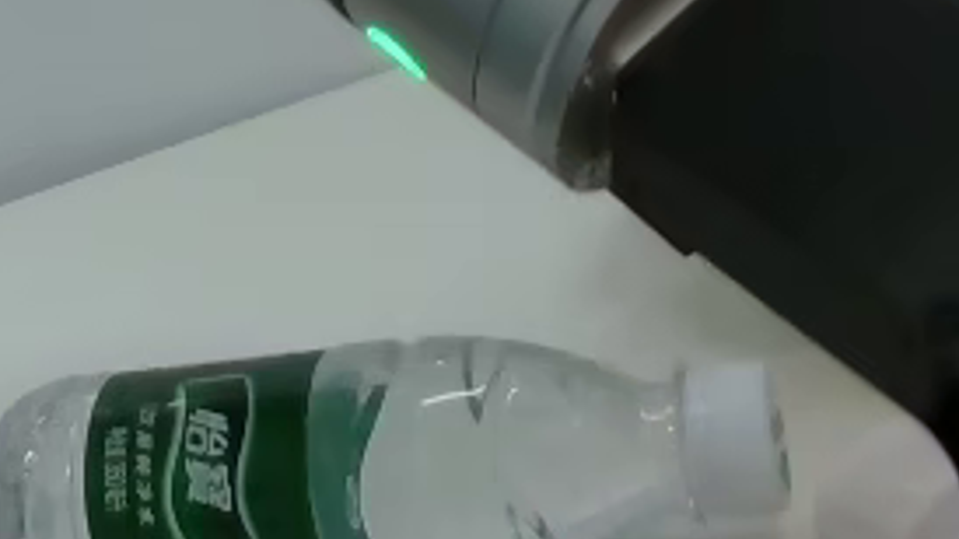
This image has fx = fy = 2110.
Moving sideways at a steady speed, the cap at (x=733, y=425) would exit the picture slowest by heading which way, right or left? Left.
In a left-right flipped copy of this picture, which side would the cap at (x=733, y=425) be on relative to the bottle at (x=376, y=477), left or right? Left.
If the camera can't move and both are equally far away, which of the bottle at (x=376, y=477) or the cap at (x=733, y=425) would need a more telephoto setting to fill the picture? The cap.
